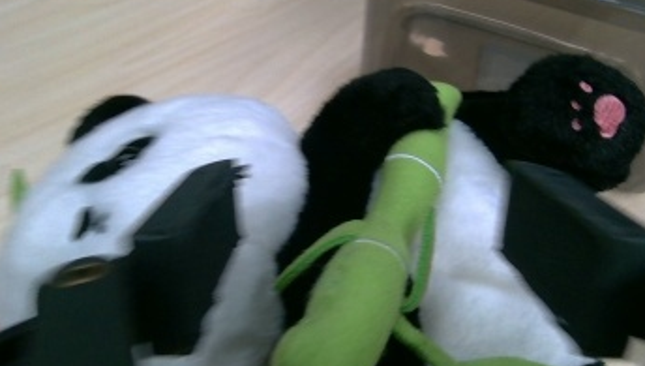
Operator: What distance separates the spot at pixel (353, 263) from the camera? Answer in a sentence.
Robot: Measured from the camera, the spot at pixel (353, 263) is 8.1 centimetres away.
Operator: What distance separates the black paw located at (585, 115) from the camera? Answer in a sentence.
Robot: Measured from the camera, the black paw located at (585, 115) is 12.1 centimetres away.
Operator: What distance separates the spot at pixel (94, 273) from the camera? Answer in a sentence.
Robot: Measured from the camera, the spot at pixel (94, 273) is 6.4 centimetres away.
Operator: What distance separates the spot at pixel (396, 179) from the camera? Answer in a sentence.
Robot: Measured from the camera, the spot at pixel (396, 179) is 10.7 centimetres away.
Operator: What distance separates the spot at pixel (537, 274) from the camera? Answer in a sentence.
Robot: Measured from the camera, the spot at pixel (537, 274) is 7.8 centimetres away.
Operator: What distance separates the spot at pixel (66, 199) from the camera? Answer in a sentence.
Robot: Measured from the camera, the spot at pixel (66, 199) is 12.6 centimetres away.
